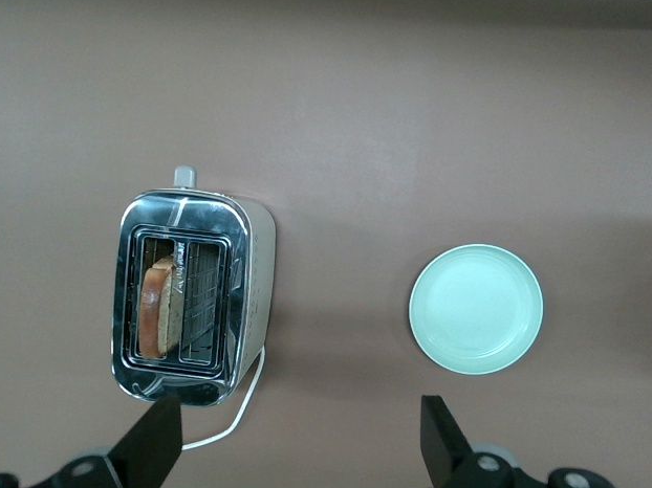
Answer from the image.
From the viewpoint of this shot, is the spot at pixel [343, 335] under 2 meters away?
yes
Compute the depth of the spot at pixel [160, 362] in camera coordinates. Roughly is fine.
0.46 meters
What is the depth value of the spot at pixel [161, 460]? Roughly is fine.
0.13 meters
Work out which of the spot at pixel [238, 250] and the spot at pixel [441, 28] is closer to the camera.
the spot at pixel [238, 250]
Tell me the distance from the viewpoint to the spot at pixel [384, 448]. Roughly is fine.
0.65 meters
